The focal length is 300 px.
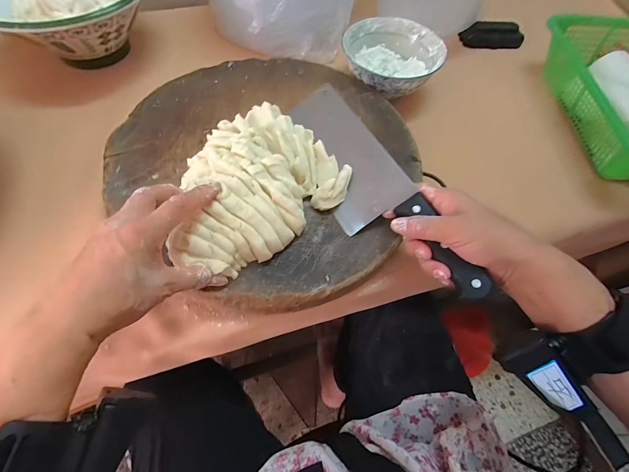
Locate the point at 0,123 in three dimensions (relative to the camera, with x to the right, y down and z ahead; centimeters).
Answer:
(-40.1, -14.4, 38.9)

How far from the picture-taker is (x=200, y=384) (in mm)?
436

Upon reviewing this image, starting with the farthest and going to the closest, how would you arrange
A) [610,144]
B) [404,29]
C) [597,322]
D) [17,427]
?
[404,29]
[610,144]
[597,322]
[17,427]

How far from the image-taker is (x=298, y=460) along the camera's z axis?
1.163 ft

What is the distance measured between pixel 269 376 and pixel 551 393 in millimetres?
818

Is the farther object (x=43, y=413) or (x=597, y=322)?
(x=597, y=322)

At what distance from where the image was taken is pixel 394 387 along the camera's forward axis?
40.7 cm

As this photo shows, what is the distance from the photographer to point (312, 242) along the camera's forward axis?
12.18 inches

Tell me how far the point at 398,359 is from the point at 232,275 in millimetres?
277

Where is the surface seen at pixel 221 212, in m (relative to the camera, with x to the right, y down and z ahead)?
(-0.083, -0.021, 0.269)

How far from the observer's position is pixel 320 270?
11.58 inches

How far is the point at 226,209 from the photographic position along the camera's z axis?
27.1 centimetres

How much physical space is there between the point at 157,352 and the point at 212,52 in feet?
1.569

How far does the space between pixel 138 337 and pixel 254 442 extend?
26.0 cm

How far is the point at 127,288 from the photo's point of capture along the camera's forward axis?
21.1cm

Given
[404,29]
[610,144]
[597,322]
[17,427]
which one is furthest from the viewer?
[404,29]

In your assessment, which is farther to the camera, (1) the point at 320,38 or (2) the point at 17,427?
(1) the point at 320,38

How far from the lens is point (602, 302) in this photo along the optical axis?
230 millimetres

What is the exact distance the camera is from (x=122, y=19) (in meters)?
0.398

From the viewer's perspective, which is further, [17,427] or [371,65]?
[371,65]

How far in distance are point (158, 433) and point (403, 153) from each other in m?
0.449

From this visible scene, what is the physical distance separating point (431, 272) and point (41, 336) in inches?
11.19

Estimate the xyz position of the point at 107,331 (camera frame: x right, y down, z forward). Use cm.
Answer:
(-14.2, 6.5, 20.8)
